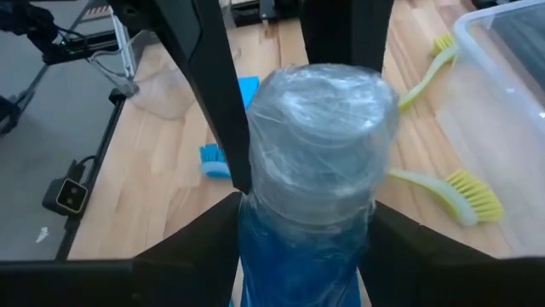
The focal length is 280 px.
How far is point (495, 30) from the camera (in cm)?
31.6
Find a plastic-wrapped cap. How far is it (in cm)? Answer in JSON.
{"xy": [322, 111], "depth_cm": 7.1}
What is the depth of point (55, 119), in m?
1.968
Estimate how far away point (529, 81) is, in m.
0.413
